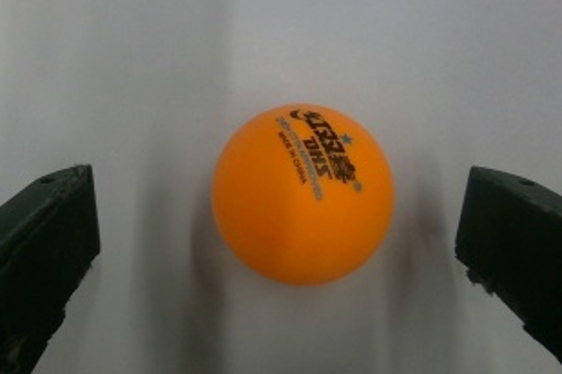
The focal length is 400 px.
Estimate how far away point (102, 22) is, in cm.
12.5
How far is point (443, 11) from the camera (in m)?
0.12
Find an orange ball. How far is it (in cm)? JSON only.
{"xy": [303, 196], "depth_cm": 7.1}
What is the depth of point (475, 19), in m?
0.11
